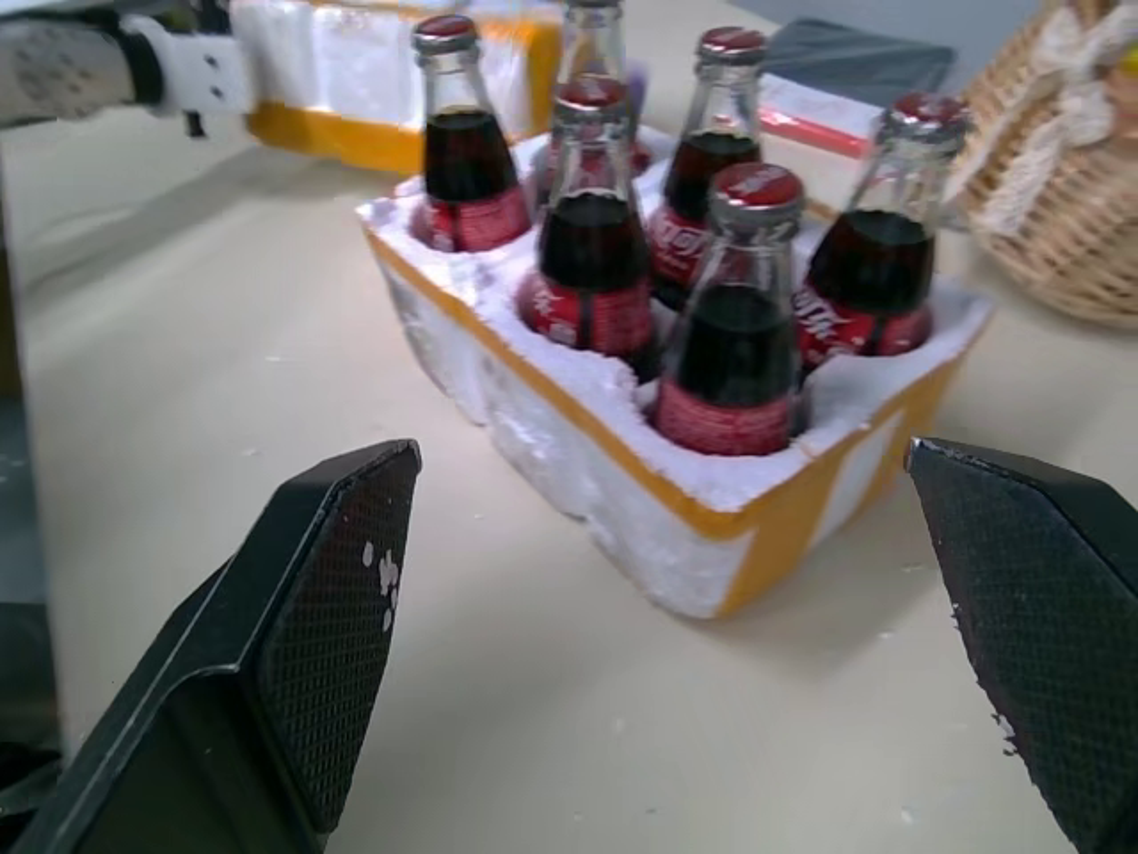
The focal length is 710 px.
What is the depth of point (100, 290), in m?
0.477
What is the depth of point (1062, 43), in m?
0.355
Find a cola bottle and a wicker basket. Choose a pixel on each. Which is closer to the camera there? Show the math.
Cola bottle: at (729, 374), depth: about 22.8 cm
Wicker basket: at (1073, 257), depth: about 38.8 cm
Depths: 22.8 < 38.8
Closer: cola bottle
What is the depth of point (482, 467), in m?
0.366
